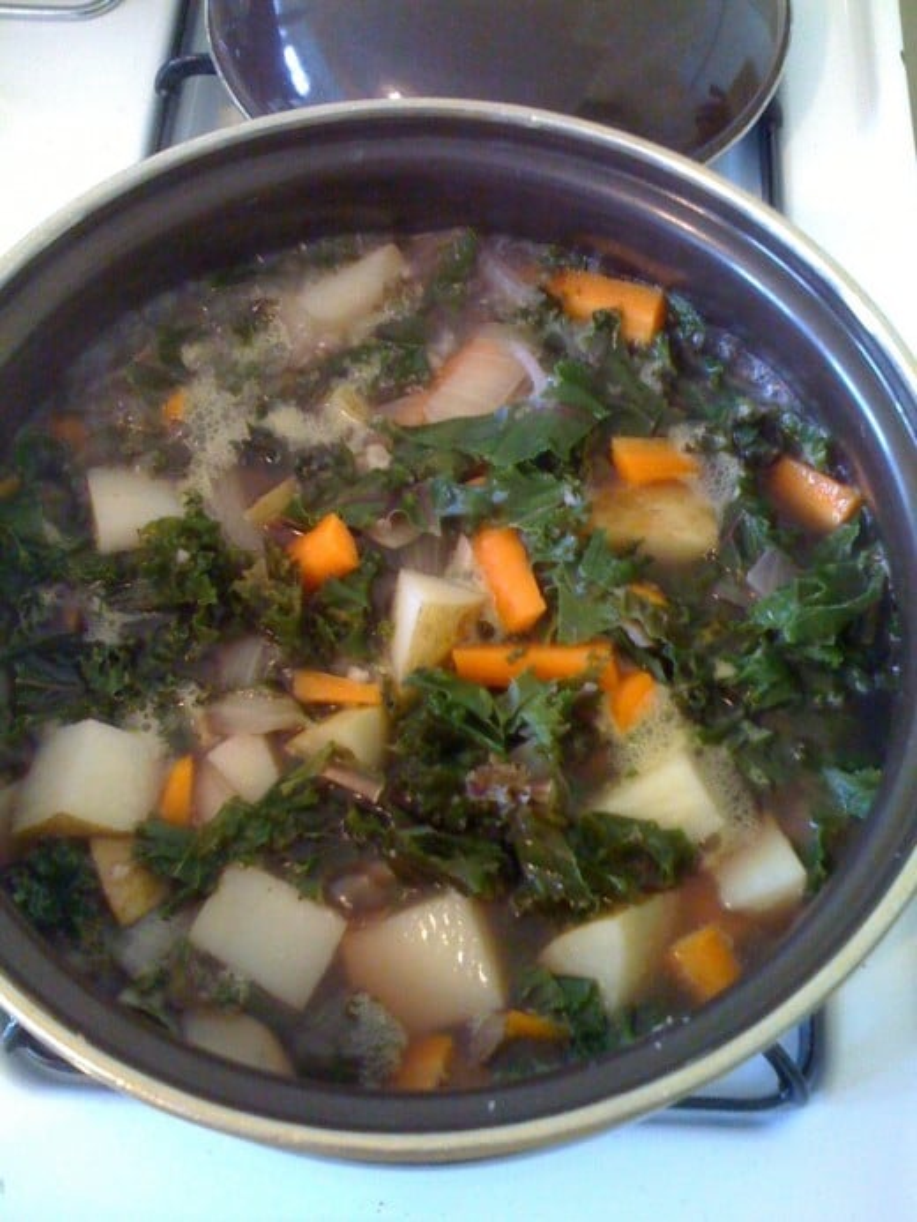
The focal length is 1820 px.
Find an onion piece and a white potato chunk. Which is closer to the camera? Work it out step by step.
Onion piece: at (477, 380), depth ≈ 55.7 cm
White potato chunk: at (429, 963), depth ≈ 47.4 cm
Depths: 47.4 < 55.7
Closer: white potato chunk
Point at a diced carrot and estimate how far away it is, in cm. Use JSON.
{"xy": [535, 662], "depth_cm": 50.6}
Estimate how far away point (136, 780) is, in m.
0.493
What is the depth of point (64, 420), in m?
0.536
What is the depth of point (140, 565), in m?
0.514
